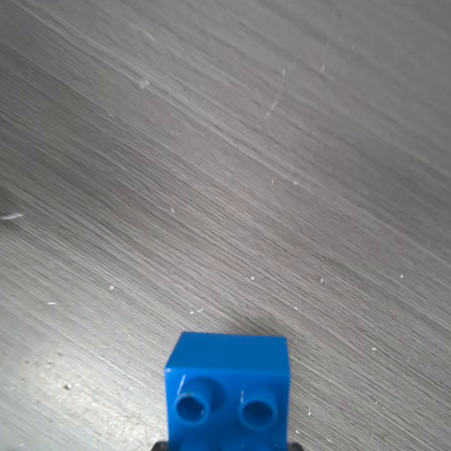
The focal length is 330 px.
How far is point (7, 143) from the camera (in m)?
0.22
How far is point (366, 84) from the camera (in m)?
0.21
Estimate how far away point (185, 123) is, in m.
0.21
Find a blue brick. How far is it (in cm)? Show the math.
Pixel: (227, 378)
Edge pixels: (169, 448), (286, 448)
Apparent size = 286 − 169 = 117 px
Physical size ≈ 2.9 cm
Depth = focal length × physical size ÷ apparent size = 330 × 2.9 ÷ 117 = 8.2 cm
